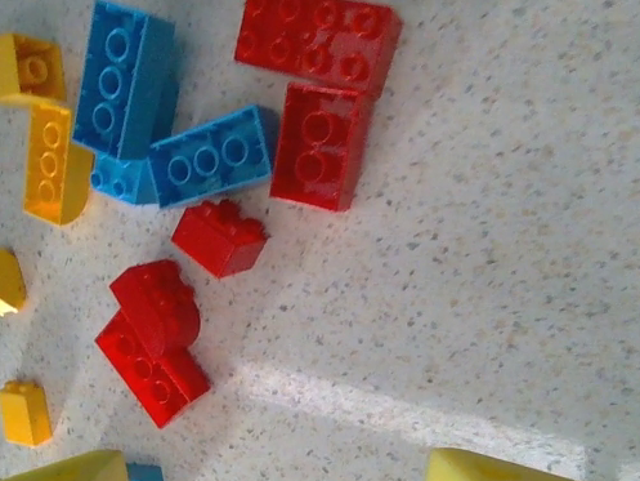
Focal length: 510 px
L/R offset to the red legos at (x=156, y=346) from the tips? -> left: 5.8 cm
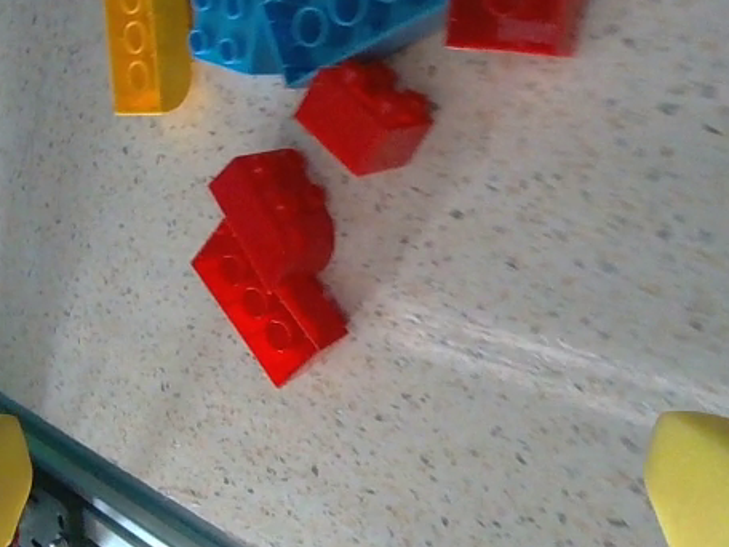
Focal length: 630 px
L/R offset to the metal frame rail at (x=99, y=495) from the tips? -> left: 14.5 cm
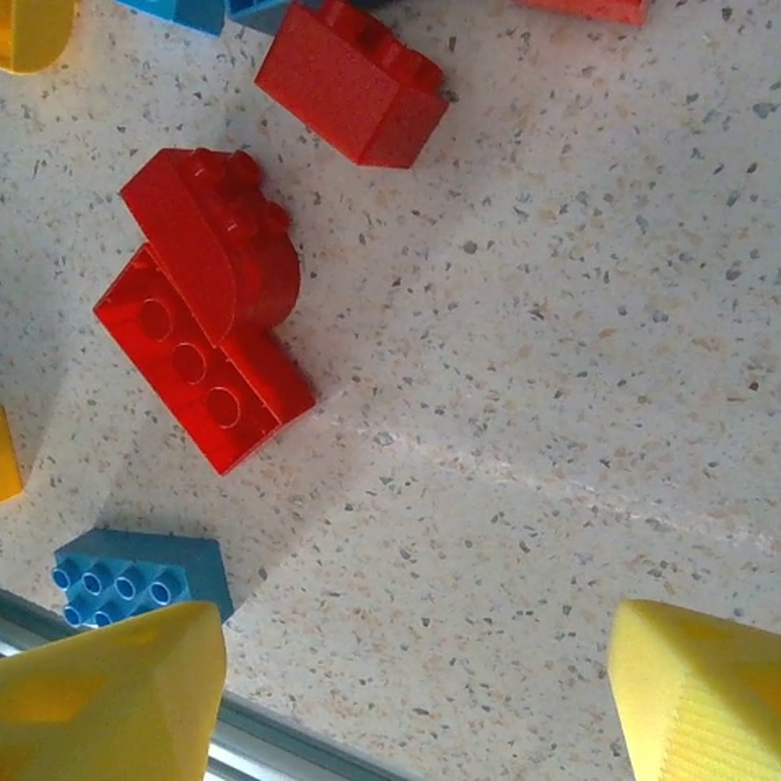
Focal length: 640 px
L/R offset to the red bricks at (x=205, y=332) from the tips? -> left: 5.4 cm
